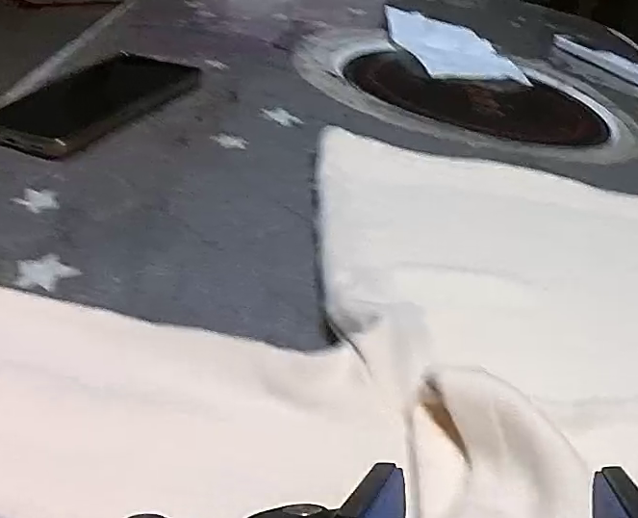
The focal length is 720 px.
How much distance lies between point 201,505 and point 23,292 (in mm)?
129

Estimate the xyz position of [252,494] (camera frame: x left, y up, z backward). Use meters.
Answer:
(0.020, -0.064, -0.190)

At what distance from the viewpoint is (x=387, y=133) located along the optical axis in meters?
0.463

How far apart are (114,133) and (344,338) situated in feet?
0.733

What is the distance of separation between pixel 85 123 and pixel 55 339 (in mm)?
189

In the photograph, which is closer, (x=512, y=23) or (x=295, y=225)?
(x=295, y=225)

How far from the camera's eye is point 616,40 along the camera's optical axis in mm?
996

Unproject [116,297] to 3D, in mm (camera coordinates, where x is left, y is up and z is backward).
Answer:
(79, -14, -271)

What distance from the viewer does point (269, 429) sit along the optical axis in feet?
0.694

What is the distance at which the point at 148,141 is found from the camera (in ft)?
1.318

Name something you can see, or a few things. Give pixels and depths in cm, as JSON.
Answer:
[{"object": "sleeve", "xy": [496, 457], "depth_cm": 17.9}, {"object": "phone", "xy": [89, 103], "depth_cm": 41.5}, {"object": "shirt", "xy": [574, 286], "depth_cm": 31.3}, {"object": "starred tabletop", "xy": [130, 199], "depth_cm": 33.9}]

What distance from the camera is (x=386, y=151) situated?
40.0 centimetres

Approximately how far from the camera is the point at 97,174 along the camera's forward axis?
0.357 meters

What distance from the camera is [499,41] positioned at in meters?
0.794

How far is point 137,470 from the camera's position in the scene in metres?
0.194

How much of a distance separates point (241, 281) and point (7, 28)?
3.091 meters

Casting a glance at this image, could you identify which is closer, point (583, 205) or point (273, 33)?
point (583, 205)

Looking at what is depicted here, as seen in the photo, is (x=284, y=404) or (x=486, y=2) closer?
(x=284, y=404)
